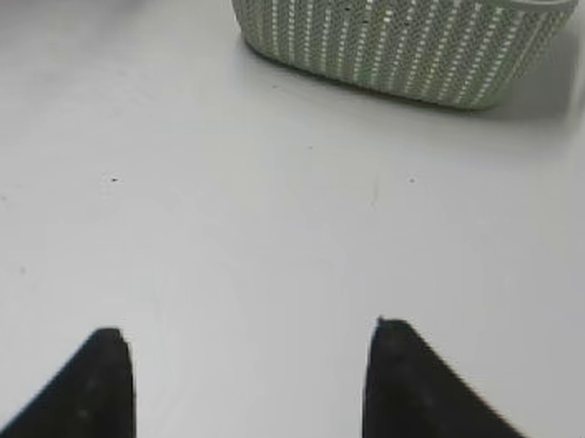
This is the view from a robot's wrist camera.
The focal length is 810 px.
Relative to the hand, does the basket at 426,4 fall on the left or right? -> right
